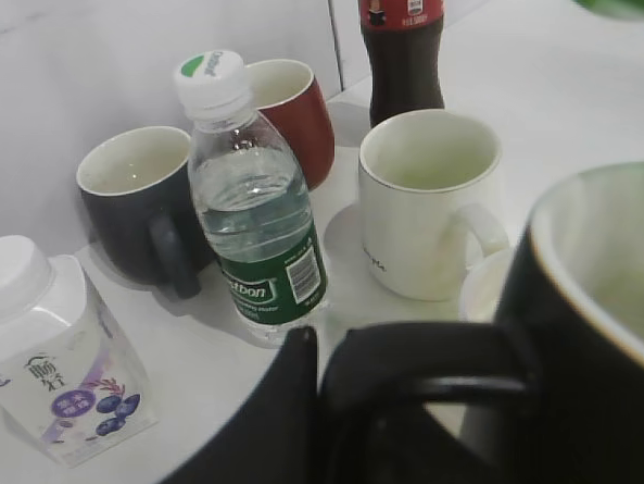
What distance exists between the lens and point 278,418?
3.21 inches

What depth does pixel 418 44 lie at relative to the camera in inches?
15.24

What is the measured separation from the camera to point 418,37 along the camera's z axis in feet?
1.259

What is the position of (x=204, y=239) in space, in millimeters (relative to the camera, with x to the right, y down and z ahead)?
(-77, -1, 350)

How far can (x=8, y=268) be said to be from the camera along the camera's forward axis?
0.236 metres

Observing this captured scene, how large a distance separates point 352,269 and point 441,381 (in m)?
0.287

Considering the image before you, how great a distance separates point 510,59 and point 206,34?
1.011 ft

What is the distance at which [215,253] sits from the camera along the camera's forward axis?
11.45 inches

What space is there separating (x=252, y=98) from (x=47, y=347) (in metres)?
0.147

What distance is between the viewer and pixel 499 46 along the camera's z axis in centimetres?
56.7

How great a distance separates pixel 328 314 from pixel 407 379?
262 mm

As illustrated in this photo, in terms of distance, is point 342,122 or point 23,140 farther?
point 342,122

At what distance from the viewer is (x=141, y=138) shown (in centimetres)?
38.0

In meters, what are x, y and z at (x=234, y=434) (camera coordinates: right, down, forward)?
(-0.013, 0.028, 0.078)

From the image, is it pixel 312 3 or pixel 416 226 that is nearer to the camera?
pixel 416 226

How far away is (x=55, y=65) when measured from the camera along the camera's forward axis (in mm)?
362

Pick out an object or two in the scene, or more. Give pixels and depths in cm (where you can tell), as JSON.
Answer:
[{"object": "cola bottle", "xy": [401, 42], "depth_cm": 38.4}, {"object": "water bottle", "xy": [252, 211]}, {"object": "dark red mug", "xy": [294, 107], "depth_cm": 40.1}, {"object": "white carton", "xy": [46, 351], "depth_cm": 24.3}]

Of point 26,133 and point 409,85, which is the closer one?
point 26,133
